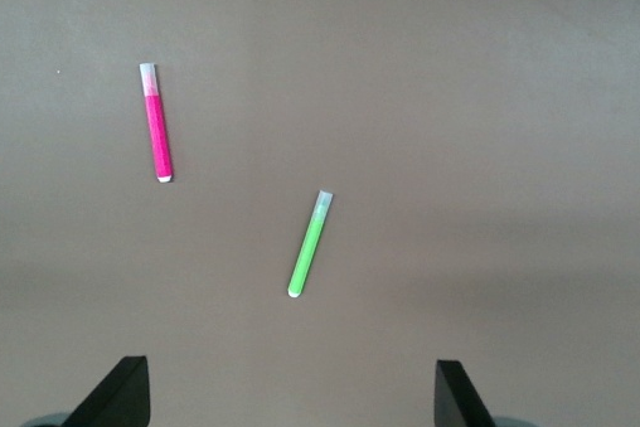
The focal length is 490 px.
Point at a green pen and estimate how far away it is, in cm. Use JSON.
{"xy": [324, 198], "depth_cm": 56.9}
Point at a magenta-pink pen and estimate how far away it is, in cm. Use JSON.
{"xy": [163, 161], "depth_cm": 55.5}
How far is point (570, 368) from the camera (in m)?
0.615
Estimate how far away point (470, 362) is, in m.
0.611
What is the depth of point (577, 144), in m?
0.569
